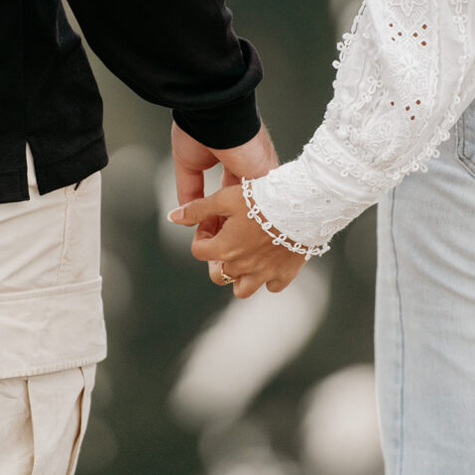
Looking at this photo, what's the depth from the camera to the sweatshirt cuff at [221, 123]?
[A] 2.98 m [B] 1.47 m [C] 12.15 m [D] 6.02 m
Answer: [B] 1.47 m
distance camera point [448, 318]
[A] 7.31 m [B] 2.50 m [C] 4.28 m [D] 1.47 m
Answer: [D] 1.47 m
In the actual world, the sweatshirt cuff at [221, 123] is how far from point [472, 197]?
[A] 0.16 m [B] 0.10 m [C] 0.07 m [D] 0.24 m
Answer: [D] 0.24 m
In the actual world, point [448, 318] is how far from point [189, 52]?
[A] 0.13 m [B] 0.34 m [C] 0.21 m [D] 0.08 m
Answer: [B] 0.34 m
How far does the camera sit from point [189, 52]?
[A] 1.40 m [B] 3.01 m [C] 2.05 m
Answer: [A] 1.40 m
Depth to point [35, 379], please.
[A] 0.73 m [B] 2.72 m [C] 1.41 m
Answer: [C] 1.41 m
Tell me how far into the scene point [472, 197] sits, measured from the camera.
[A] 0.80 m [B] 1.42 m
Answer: [B] 1.42 m
